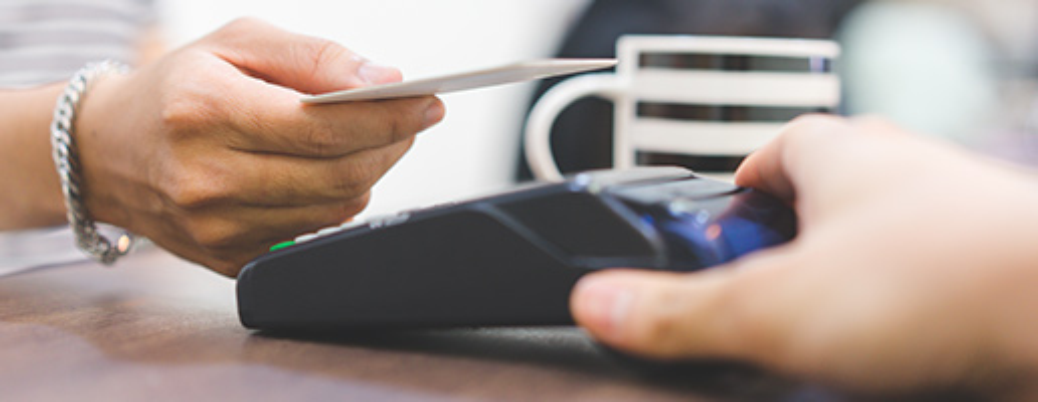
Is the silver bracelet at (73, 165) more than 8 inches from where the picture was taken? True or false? True
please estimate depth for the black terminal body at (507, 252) From where the picture was taken, the black terminal body at (507, 252) is about 11.1 inches away.
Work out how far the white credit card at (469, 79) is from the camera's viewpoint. From the lens, the white credit card at (469, 79) is about 11.9 inches away.
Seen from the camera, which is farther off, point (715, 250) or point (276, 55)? Of the two, point (715, 250) and point (276, 55), the farther is point (276, 55).
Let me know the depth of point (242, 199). The camera is separated from point (242, 199) by 15.3 inches.
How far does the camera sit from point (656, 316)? In this image, the depth of point (656, 316) is roughly 9.4 inches.
